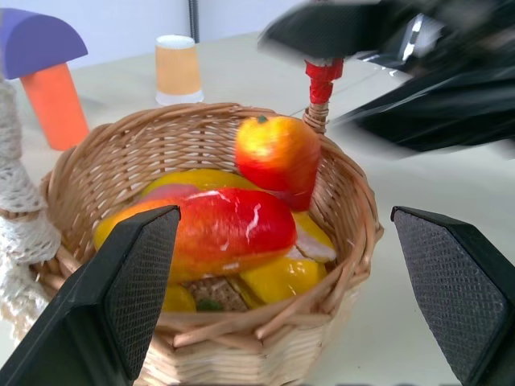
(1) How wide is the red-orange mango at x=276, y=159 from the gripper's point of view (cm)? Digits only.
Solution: 5.1
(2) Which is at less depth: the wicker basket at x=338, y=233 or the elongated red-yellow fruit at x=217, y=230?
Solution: elongated red-yellow fruit
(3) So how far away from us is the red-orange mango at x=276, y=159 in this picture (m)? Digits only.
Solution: 0.181
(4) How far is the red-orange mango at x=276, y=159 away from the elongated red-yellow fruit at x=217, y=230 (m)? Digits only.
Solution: 0.052
